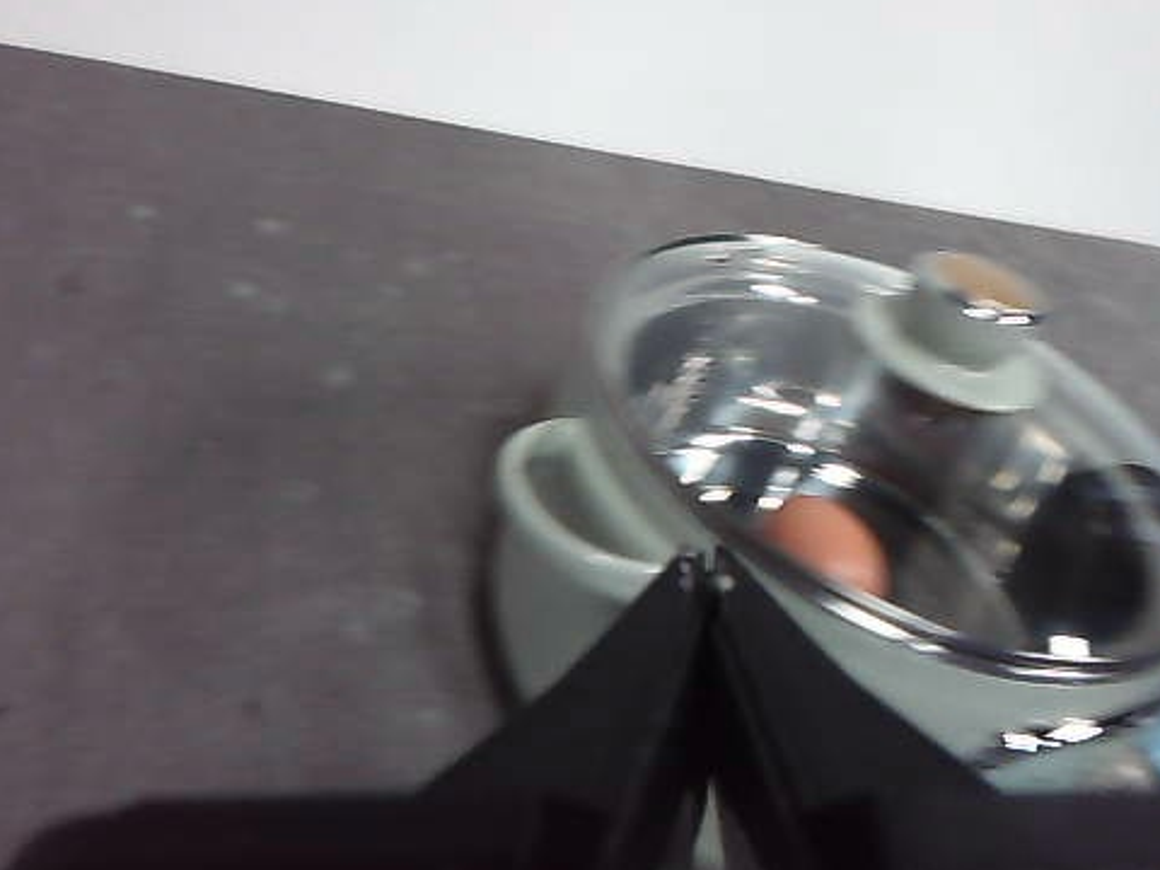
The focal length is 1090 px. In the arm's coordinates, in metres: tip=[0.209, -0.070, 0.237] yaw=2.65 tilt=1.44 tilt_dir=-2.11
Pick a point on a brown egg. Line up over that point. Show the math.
Brown egg: pixel (830, 542)
Going straight down, the gripper lands: below the image
Gap right in the image ≈ 0.098 m
Gap up in the image ≈ 0.223 m
Image right, in the arm's axes = (cos(yaw), sin(yaw)) = (cos(2.65), sin(2.65)) = (-0.882, 0.472)
Image up, in the arm's axes = (-sin(yaw), cos(yaw)) = (-0.472, -0.882)
Move = gap right × image right + gap up × image up = 0.098 × (-0.882, 0.472) + 0.223 × (-0.472, -0.882) = (-0.192, -0.150) m
Goal = tip + move = (0.209, -0.070) + (-0.192, -0.150) = (0.017, -0.220) m
Length of the move = √((-0.192)² + (-0.150)²) = 0.244 m
Lined up to begin with (within 0.02 m)? 0.244 ≥ 0.02, so no
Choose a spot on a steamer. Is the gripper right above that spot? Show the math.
Steamer: pixel (639, 552)
Going straight down, the gripper lands: below the image
Gap right in the image ≈ 0.018 m
Gap up in the image ≈ 0.148 m
Image right, in the arm's axes = (cos(yaw), sin(yaw)) = (cos(2.65), sin(2.65)) = (-0.882, 0.472)
Image up, in the arm's axes = (-sin(yaw), cos(yaw)) = (-0.472, -0.882)
Move = gap right × image right + gap up × image up = 0.018 × (-0.882, 0.472) + 0.148 × (-0.472, -0.882) = (-0.086, -0.122) m
Goal = tip + move = (0.209, -0.070) + (-0.086, -0.122) = (0.123, -0.192) m
Length of the move = √((-0.086)² + (-0.122)²) = 0.149 m
Lined up (within 0.02 m)? 0.149 ≥ 0.02, so no
